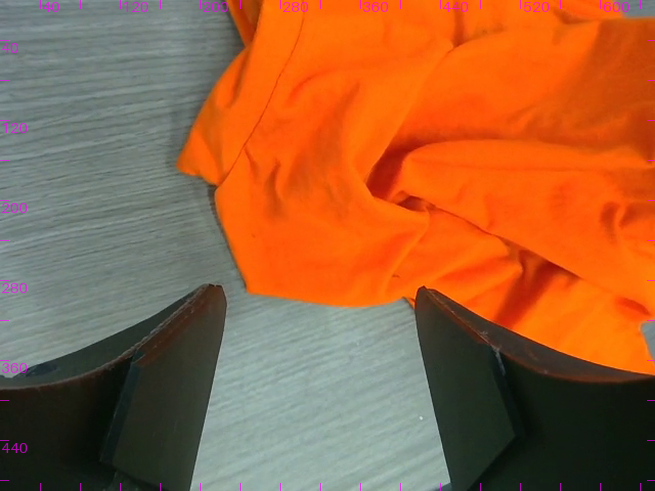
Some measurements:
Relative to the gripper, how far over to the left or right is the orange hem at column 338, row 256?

0.9 centimeters right

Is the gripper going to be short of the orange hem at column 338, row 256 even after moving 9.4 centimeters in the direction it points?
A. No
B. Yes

A.

